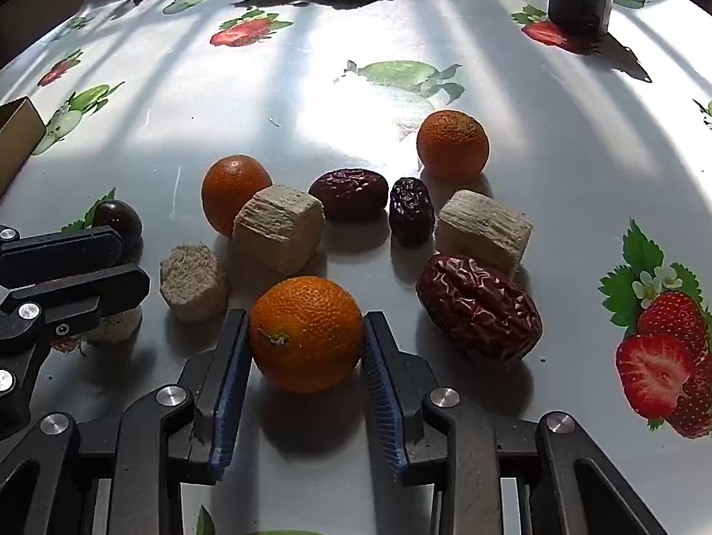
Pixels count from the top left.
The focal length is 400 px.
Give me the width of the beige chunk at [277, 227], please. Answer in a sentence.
The real-world width of the beige chunk at [277, 227] is close to 3.0 centimeters.
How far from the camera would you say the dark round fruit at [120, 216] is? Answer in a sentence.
The dark round fruit at [120, 216] is at a depth of 17.1 centimeters.
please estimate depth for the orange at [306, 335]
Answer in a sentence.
Along the camera's viewing axis, the orange at [306, 335] is 10.3 centimeters out.
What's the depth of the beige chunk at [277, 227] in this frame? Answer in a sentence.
The camera is separated from the beige chunk at [277, 227] by 13.3 centimeters.
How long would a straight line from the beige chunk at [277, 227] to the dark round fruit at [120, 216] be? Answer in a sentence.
The distance separating the beige chunk at [277, 227] and the dark round fruit at [120, 216] is roughly 8.6 centimeters.
